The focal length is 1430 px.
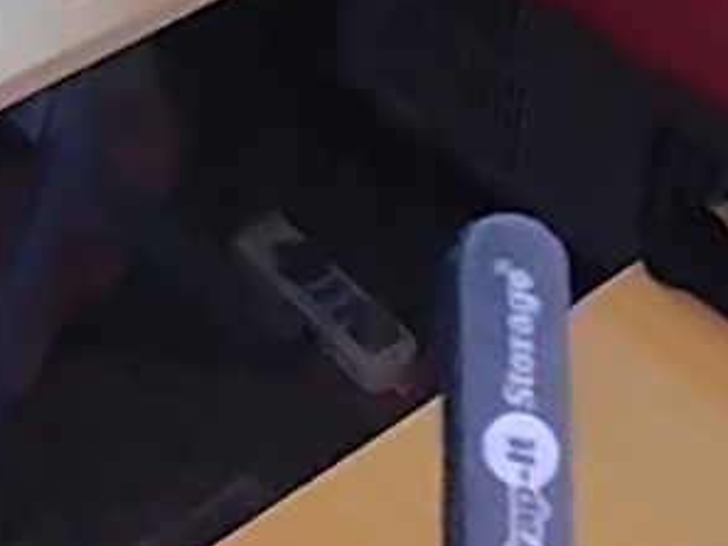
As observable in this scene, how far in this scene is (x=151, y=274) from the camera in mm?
1222

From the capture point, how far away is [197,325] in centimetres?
125.9

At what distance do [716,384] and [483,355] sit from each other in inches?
11.21

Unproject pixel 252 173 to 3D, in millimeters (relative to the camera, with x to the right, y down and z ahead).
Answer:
(-98, -87, 1241)

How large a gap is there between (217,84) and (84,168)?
13.5cm

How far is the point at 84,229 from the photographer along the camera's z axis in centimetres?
114.7

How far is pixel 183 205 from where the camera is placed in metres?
1.219

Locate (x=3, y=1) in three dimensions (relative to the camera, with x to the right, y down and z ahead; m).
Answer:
(-0.154, -0.116, 0.599)

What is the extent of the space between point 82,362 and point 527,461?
1005 mm

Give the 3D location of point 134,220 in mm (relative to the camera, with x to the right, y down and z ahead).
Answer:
(-194, -45, 1196)

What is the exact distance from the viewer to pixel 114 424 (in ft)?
4.091

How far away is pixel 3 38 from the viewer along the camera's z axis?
0.577 meters

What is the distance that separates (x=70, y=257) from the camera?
1134 mm

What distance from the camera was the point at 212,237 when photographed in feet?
4.079

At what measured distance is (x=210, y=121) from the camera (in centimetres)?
119.9

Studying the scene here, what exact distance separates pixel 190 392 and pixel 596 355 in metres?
0.800

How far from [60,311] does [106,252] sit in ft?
0.222
